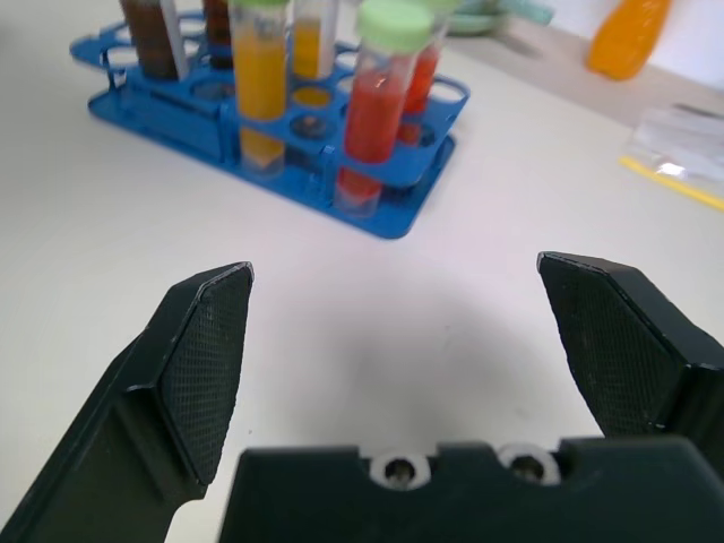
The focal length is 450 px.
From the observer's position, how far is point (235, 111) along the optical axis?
25.5 cm

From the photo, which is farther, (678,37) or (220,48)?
(678,37)

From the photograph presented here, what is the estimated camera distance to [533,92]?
17.28 inches

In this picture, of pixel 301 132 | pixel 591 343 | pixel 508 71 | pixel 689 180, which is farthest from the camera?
pixel 508 71

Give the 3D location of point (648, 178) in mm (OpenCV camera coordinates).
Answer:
(235, -75, 363)

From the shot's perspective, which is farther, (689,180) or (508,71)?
(508,71)

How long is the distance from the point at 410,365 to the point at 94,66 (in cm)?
25.8

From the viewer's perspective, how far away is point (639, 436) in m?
0.07

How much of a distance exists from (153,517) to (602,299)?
80 millimetres

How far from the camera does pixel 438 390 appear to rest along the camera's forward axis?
0.21 m

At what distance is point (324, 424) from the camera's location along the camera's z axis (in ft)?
0.62

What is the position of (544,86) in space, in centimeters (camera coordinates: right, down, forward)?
(18.8, -18.7, 45.5)

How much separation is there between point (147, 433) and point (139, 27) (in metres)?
0.26

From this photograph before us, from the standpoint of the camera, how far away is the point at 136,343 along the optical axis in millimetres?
67

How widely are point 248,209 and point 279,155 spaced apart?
0.04m

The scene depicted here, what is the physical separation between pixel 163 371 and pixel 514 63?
0.52 m

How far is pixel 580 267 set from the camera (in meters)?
0.09

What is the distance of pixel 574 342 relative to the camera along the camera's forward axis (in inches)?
3.60

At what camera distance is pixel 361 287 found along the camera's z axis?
0.794 feet

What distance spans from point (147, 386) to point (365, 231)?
0.711ft

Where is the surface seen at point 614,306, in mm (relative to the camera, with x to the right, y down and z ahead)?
(43, 6, 75)

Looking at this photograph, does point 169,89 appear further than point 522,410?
Yes

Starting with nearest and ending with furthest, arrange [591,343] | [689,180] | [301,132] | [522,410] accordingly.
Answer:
[591,343] < [522,410] < [301,132] < [689,180]
